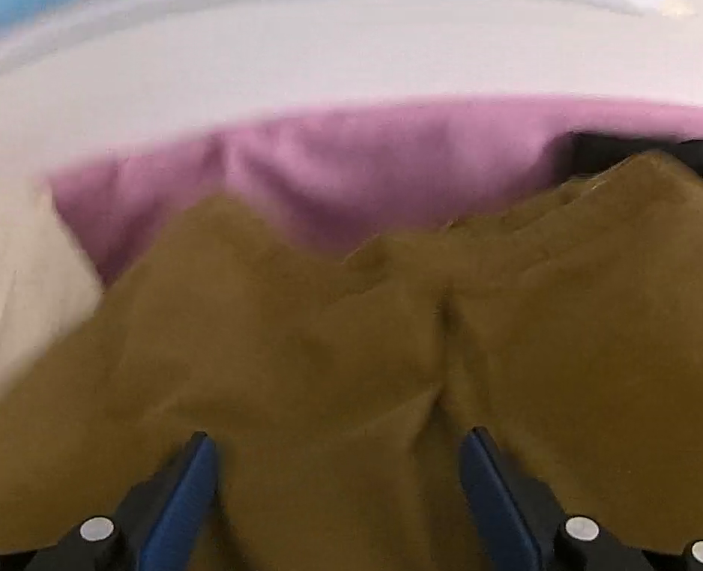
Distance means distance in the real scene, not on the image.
pixel x=487, y=324 to pixel x=67, y=278 dist: 15.9 cm
farther from lens, pixel x=294, y=169 or pixel x=350, y=346: pixel x=294, y=169
nearer of pixel x=9, y=61 and pixel x=94, y=491: pixel x=94, y=491
depth reading for pixel x=67, y=278: 15.4 cm
pixel x=350, y=346 → pixel x=79, y=4 length: 19.0 cm
viewer distance to pixel x=487, y=324: 16.0 cm
pixel x=79, y=4 depth: 15.2 cm
